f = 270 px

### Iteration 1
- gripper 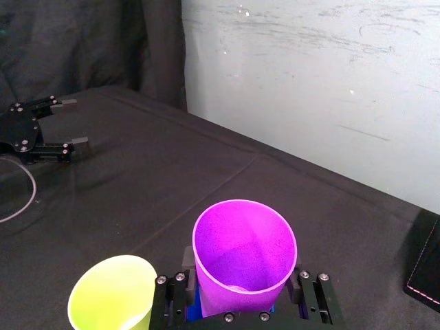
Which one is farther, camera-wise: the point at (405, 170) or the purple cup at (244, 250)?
The point at (405, 170).

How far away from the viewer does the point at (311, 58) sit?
65 cm.

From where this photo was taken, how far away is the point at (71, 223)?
37 cm.

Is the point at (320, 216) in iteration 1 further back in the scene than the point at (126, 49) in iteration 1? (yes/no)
No.

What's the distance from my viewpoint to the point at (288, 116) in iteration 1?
78 cm.


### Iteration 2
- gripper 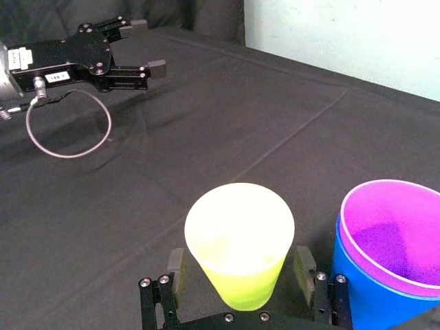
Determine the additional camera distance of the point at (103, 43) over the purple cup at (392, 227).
12 cm.

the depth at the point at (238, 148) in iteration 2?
34 cm.


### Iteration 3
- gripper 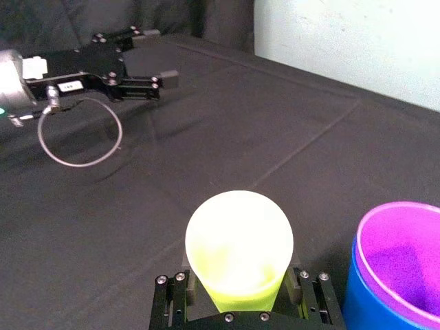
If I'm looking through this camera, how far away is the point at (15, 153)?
40 cm.

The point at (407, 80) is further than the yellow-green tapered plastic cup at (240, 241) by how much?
44 cm.

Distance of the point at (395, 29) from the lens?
59 cm.

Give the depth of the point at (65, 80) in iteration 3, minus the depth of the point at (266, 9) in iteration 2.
-54 cm.

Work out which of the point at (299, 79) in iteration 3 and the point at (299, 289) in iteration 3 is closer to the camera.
The point at (299, 289) in iteration 3.

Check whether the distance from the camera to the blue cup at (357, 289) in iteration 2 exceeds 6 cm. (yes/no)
Yes.

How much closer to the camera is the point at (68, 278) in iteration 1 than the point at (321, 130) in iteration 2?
5 cm.

